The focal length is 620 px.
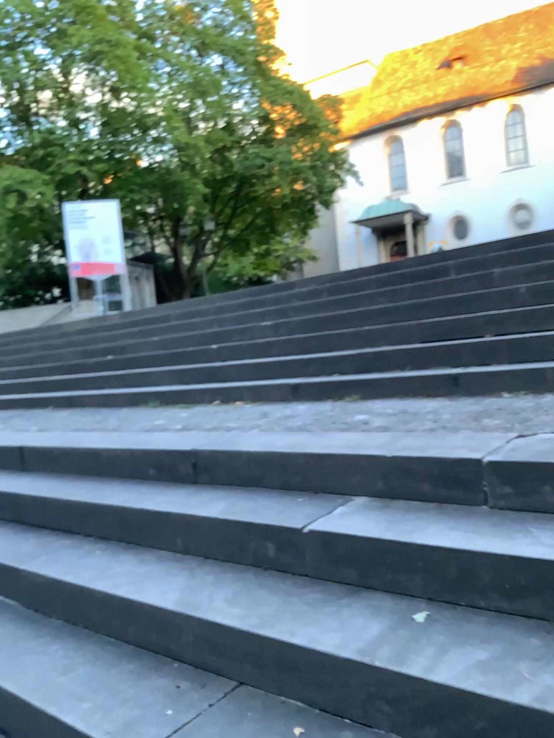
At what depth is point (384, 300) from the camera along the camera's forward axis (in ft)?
16.2

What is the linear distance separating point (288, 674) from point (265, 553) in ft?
1.56

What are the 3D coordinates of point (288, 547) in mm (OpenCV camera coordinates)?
(38, 556, 1842)

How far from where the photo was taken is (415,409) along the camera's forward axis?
285cm

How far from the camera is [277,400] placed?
4141 millimetres

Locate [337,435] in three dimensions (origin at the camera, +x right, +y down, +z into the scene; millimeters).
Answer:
(244, 294, 2441)

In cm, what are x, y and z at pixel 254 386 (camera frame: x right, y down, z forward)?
(-16, 19, 457)

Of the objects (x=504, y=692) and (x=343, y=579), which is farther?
(x=343, y=579)

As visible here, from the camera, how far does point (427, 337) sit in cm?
418

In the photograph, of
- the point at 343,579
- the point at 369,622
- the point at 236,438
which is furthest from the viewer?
the point at 236,438

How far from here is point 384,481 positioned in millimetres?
1985

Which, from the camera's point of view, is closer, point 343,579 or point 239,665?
point 239,665

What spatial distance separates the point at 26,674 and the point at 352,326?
3.59 m

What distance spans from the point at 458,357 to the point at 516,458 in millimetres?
2063

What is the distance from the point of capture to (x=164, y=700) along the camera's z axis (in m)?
1.50

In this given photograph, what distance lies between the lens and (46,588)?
212 centimetres

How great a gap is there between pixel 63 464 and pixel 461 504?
210cm

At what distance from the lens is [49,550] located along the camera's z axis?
2.37m

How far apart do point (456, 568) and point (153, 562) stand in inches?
40.9

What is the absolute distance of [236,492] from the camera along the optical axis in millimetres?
2291

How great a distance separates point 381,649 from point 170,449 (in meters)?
1.48

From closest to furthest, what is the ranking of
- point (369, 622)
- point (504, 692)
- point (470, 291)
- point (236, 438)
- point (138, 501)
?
point (504, 692), point (369, 622), point (138, 501), point (236, 438), point (470, 291)

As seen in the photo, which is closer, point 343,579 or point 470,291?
point 343,579
